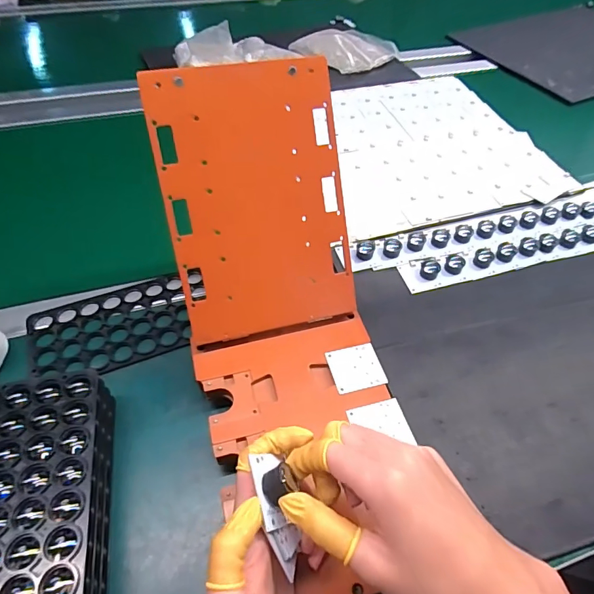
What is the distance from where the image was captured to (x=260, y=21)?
122.1cm

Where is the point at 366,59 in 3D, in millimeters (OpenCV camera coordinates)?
(137, -465, 834)

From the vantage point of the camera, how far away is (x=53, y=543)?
28.4 centimetres

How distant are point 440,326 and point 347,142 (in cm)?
35.6

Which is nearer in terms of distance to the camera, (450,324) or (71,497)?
(71,497)

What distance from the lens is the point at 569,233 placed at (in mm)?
544

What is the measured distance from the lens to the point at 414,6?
1313 millimetres

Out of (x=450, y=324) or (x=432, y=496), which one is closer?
(x=432, y=496)

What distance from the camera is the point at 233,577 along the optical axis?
21.9cm

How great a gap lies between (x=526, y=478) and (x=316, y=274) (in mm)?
255

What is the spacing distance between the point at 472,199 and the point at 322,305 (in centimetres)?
32.2

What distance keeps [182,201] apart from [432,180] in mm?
402

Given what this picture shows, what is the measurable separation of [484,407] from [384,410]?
0.11m

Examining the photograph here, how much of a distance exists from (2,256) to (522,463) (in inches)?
38.63

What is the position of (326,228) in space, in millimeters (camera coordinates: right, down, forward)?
(28, -65, 402)

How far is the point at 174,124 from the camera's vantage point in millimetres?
351

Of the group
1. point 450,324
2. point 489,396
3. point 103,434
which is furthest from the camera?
point 450,324

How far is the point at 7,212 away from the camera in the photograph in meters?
0.84

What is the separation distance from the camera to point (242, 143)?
371 millimetres

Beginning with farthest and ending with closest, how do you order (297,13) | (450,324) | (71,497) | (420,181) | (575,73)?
(297,13) > (575,73) > (420,181) > (450,324) > (71,497)

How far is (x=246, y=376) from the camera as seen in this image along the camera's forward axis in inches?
15.38

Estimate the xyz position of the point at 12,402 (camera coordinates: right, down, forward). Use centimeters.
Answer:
(-23.2, 8.6, 34.7)

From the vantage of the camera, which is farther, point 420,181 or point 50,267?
point 50,267
